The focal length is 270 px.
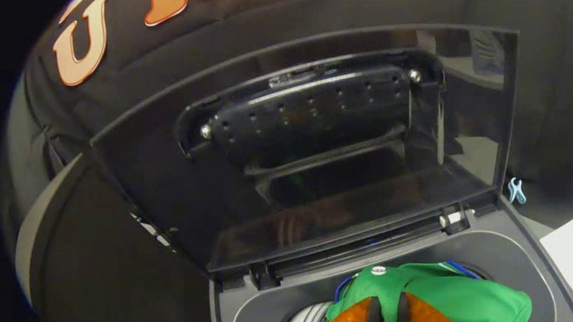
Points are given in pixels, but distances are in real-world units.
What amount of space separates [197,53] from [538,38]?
3.295 feet

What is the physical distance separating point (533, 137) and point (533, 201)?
36.1 cm

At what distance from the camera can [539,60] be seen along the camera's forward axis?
1.644 feet

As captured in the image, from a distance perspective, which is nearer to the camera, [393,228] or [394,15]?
[393,228]

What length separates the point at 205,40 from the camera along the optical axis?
1.909 feet

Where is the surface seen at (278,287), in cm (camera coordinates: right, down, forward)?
(-2.3, 18.0, 30.4)

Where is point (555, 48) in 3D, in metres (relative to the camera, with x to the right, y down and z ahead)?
(0.788, -0.489, 0.444)

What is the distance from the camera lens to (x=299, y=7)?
542 millimetres

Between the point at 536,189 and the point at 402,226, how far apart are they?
96.3 cm

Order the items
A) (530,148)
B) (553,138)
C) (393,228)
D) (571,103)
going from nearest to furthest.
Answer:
(393,228), (571,103), (553,138), (530,148)

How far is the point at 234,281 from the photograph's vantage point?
1.071 ft

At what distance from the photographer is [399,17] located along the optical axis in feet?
1.789

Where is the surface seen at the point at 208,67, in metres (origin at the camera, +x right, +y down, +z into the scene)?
(-0.226, -0.270, 0.629)

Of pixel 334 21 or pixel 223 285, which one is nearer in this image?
pixel 223 285

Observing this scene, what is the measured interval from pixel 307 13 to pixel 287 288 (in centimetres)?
64.1

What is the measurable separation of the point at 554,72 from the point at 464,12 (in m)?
0.407

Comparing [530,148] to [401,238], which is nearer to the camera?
[401,238]

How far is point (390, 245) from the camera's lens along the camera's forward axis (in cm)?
30.0

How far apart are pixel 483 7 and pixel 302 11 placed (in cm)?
50.5

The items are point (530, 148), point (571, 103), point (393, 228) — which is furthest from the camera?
point (530, 148)

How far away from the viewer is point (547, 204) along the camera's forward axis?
0.703 metres

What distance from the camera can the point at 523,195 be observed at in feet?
2.442

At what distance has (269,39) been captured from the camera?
59.3cm
